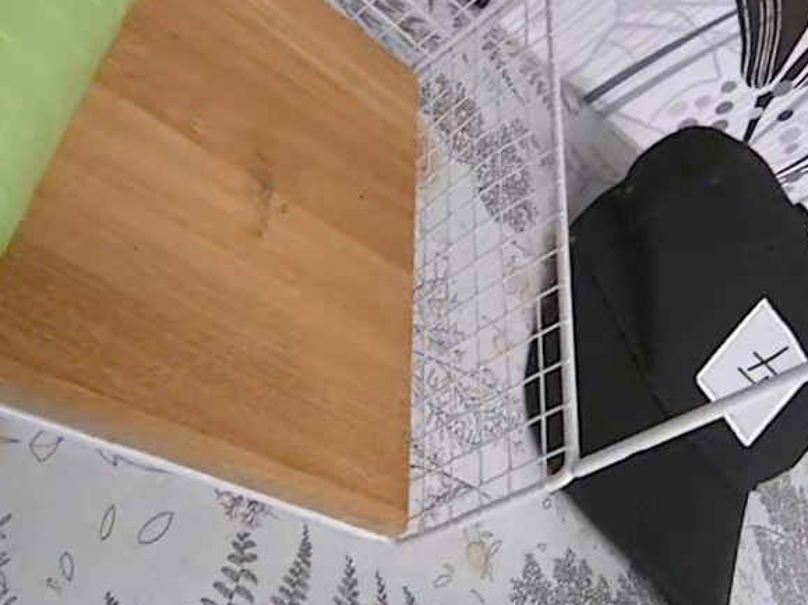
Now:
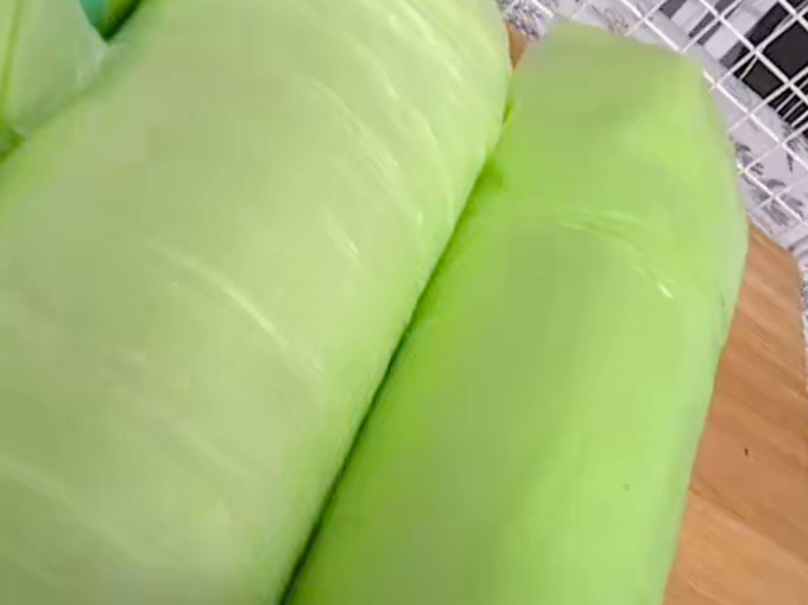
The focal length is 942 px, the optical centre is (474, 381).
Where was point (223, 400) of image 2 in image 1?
out of view
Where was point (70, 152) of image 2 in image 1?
out of view
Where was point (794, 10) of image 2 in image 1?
out of view
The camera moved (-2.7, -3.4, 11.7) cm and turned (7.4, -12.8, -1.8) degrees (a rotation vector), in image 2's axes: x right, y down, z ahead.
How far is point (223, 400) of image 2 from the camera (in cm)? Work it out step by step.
Match in image 1: out of view, so can't triangulate
Depth by eye ~ 9.4 cm
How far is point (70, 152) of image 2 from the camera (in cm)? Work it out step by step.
Match in image 1: out of view, so can't triangulate
Depth by eye ~ 9.8 cm
